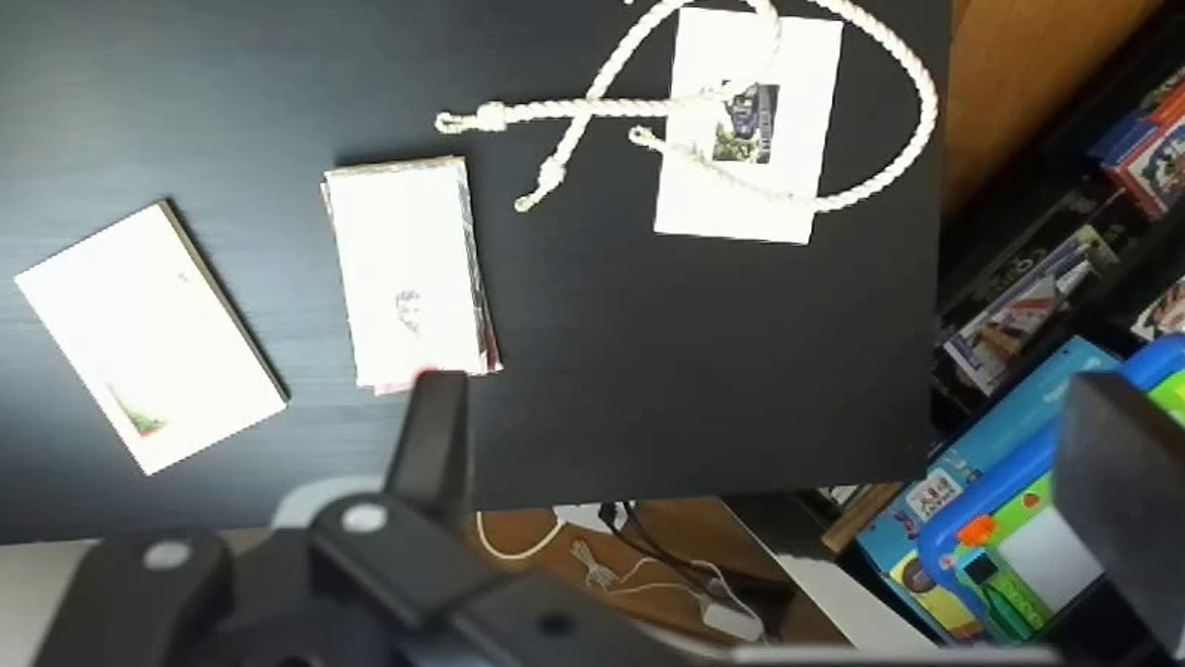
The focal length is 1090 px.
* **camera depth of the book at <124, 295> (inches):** 34.8
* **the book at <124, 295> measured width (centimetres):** 14.1
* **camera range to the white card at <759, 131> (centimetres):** 88.2
